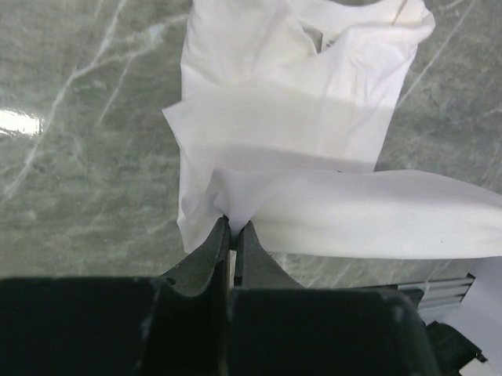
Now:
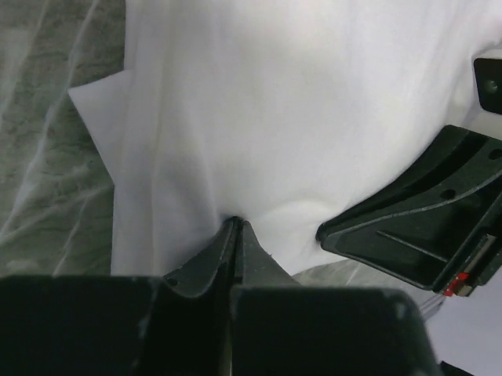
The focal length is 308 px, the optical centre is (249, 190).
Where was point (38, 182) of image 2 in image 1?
[111, 41]
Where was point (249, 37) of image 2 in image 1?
out of view
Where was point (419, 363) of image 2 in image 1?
on the gripper
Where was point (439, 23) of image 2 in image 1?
out of view
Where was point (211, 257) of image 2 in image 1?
on the gripper
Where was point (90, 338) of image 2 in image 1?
on the gripper
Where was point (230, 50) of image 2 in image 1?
out of view
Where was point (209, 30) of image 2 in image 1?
out of view
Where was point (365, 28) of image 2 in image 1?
out of view
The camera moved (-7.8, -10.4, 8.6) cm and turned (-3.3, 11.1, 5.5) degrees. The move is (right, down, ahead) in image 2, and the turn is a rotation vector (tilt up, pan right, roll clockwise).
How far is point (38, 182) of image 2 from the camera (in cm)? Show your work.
Same point in image 1: (111, 41)
Lens distortion: small
Without the rotation = (111, 41) rotated by (3.3, -11.1, -5.5) degrees = (8, 17)
Parallax in y = 17 - 182 = -165 px
Pixels from centre = 17 - 190 = -173 px
Depth = (focal length × move down - pixels from centre × move ahead) / parallax = (308 × (-10.4) - (-173) × 8.6) / (-165) = (-3203.2 - (-1487.8)) / (-165) = -1715.4 / (-165) = 10.4 cm
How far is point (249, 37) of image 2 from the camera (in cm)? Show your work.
Same point in image 1: out of view, so can't triangulate
Estimated depth ≈ 11.7 cm
